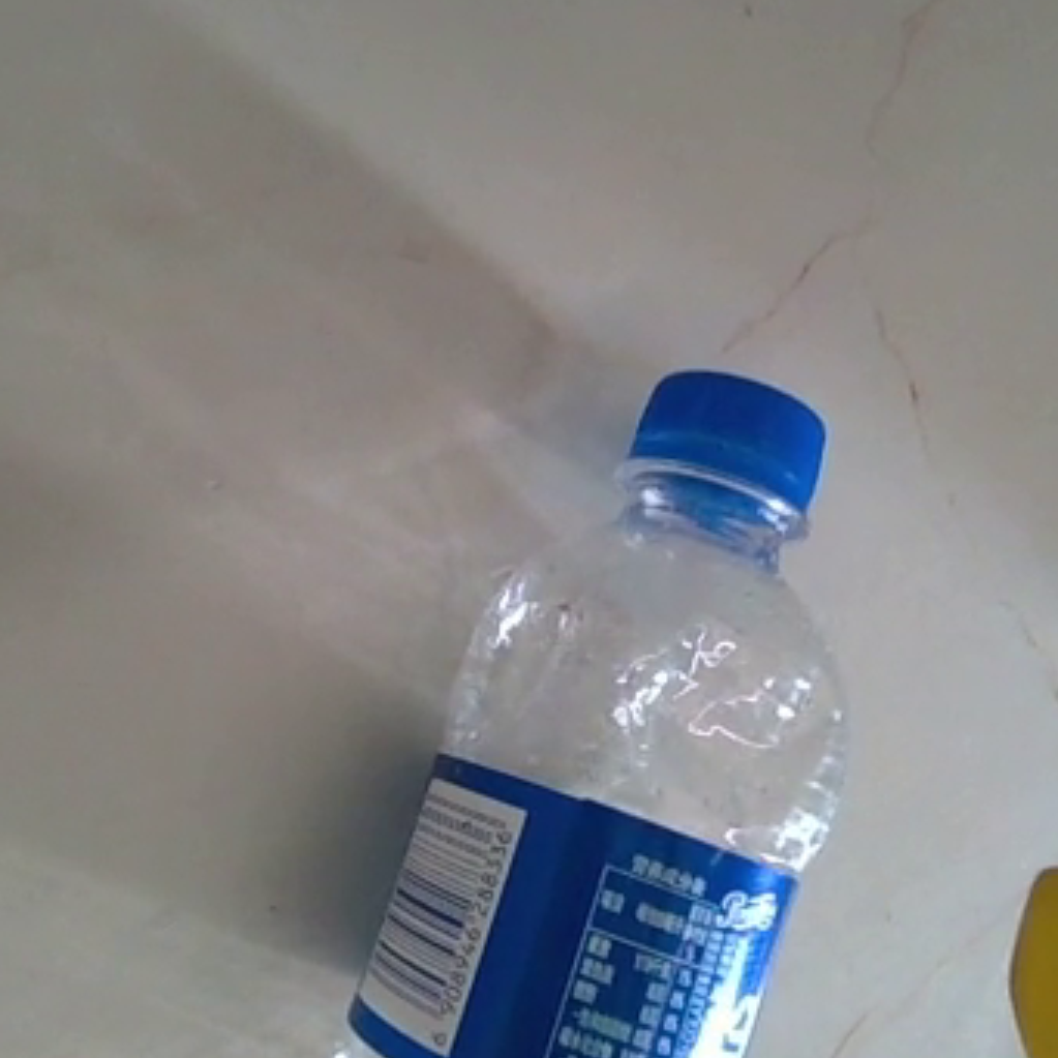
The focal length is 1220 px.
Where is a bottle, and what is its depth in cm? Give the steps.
Location: (640, 764)
Opposite edges: (432, 778), (793, 893)
Size in the image = √((793 − 432)² + (893 − 778)²) = 379 px
Real size ≈ 5.3 cm
Distance = focal length × real size / size in the image = 1220 × 5.3 / 379 = 17.1 cm
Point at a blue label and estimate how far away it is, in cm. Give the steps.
Location: (566, 978)
Opposite edges: (390, 908), (748, 1032)
Size in the image = √((748 − 390)² + (1032 − 908)²) = 379 px
Real size ≈ 5.2 cm
Distance = focal length × real size / size in the image = 1220 × 5.2 / 379 = 16.7 cm
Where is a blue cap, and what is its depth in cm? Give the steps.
Location: (724, 423)
Opposite edges: (647, 406), (819, 458)
Size in the image = √((819 − 647)² + (458 − 406)²) = 180 px
Real size ≈ 2.8 cm
Distance = focal length × real size / size in the image = 1220 × 2.8 / 180 = 19.0 cm
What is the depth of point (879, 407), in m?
0.24
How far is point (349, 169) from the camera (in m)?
0.21
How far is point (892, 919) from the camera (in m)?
0.24
